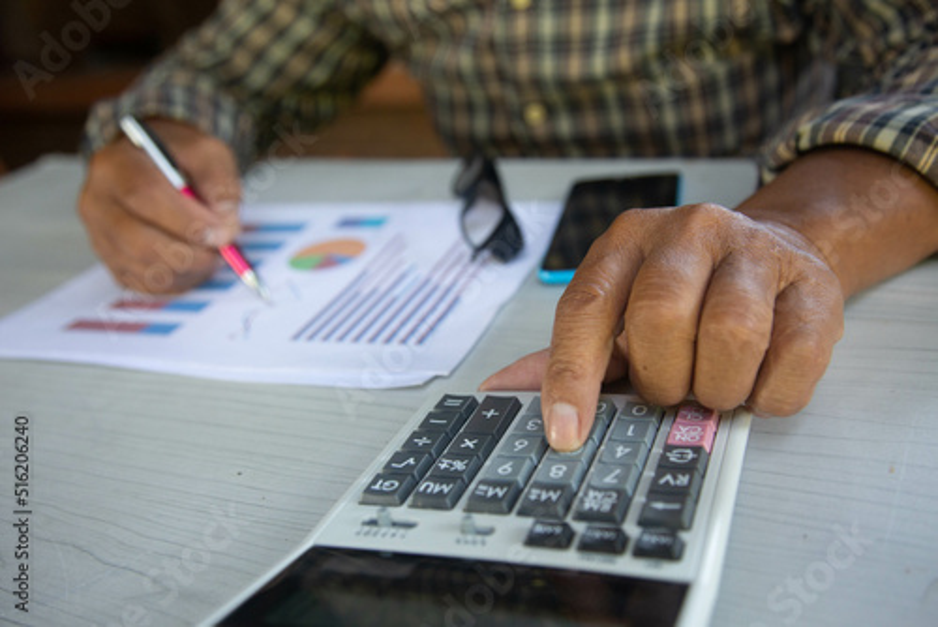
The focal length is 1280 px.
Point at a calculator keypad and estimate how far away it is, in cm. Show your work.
Pixel: (556, 481)
Edges: (387, 462), (702, 481)
Size in pixels = sqrt((702 - 387)^2 + (481 - 462)^2) = 316 px
Actual size ≈ 14.0 cm
Depth = focal length * actual size / size in pixels = 1280 * 14.0 / 316 = 56.7 cm
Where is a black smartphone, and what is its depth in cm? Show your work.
Pixel: (599, 216)
Edges: (539, 271), (678, 173)
Size in pixels = sqrt((678 - 539)^2 + (271 - 173)^2) = 170 px
Actual size ≈ 10.7 cm
Depth = focal length * actual size / size in pixels = 1280 * 10.7 / 170 = 80.6 cm
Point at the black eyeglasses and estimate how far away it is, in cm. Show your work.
Pixel: (486, 211)
Edges: (469, 158), (503, 259)
Size in pixels = sqrt((503 - 469)^2 + (259 - 158)^2) = 107 px
Actual size ≈ 7.1 cm
Depth = focal length * actual size / size in pixels = 1280 * 7.1 / 107 = 84.9 cm
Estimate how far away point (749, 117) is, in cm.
105.5
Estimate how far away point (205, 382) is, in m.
0.738
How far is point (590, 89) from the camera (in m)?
1.032
